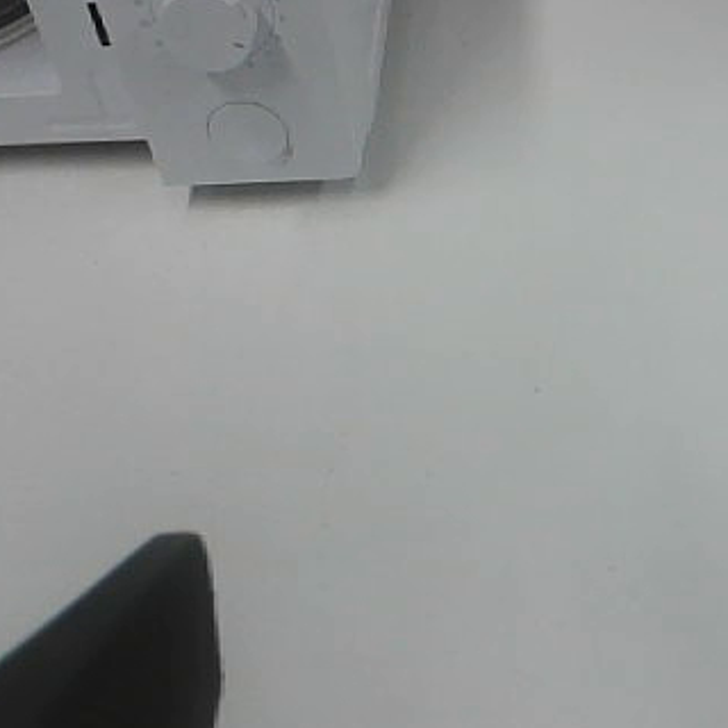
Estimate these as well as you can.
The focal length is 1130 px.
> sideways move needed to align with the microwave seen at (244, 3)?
left by 10 cm
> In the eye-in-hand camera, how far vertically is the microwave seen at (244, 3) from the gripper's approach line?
up by 2 cm
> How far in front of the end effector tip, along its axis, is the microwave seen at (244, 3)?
approx. 36 cm
